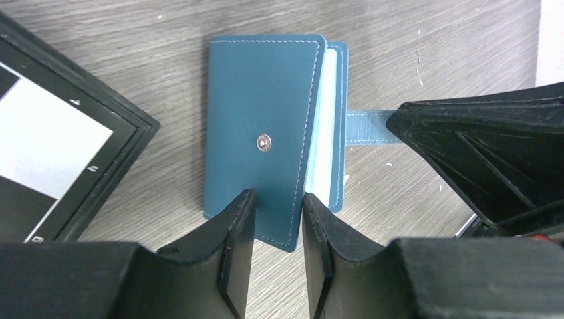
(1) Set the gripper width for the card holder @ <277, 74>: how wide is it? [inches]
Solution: Maybe 3.1 inches.
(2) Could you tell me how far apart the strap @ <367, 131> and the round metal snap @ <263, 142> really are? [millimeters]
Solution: It's about 66 millimeters.
